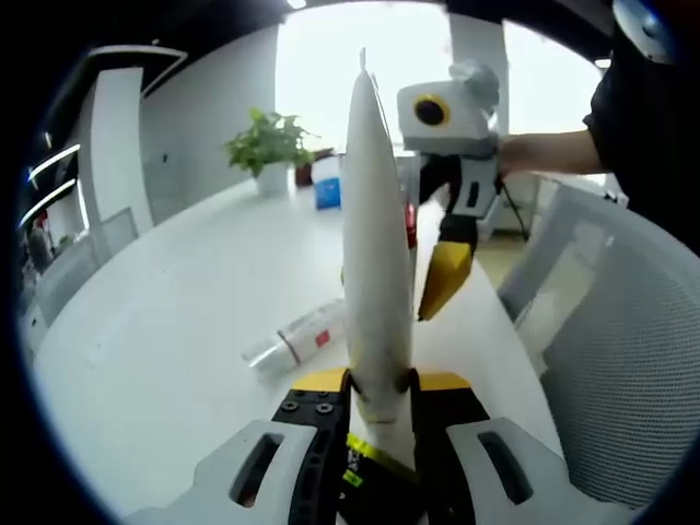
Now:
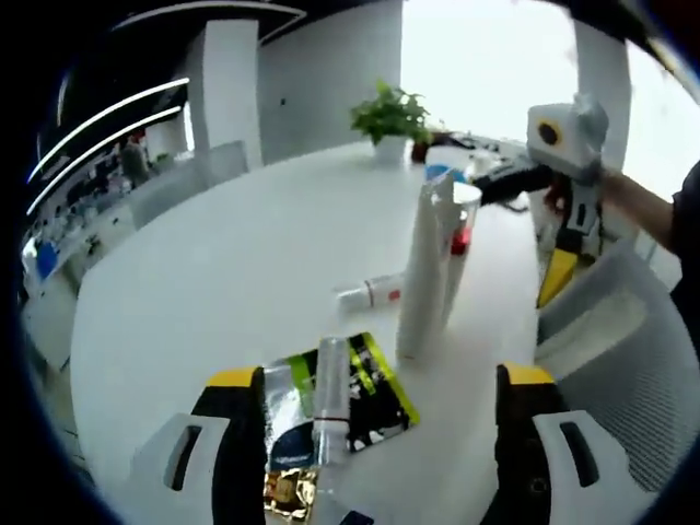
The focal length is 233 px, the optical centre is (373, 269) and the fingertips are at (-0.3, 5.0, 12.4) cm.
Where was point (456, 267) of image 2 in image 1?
[413, 262]
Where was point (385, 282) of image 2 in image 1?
[304, 326]
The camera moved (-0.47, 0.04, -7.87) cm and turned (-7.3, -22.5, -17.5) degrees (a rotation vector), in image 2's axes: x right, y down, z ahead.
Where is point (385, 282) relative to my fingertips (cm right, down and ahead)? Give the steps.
In image 1: (304, 326)
Lens distortion: small
Corrected for the turn = (304, 326) rotated by (7.3, 22.5, 17.5) degrees = (388, 285)
Shift in x = 388 - 385 = 3 px, too small to triangulate
Depth: about 28.4 cm
Right of the camera = (x - centre x) * depth / focal length = (385 - 373) * 28.4 / 233 = 1.5 cm
Down from the camera = (y - centre y) * depth / focal length = (282 - 269) * 28.4 / 233 = 1.6 cm
From the fingertips = (right, down, depth) - fingertips = (1.5, 1.6, 28.4) - (-0.3, 5.0, 12.4) = (1.8, -3.4, 16.0) cm
Would closing now pinch that exact spot? no
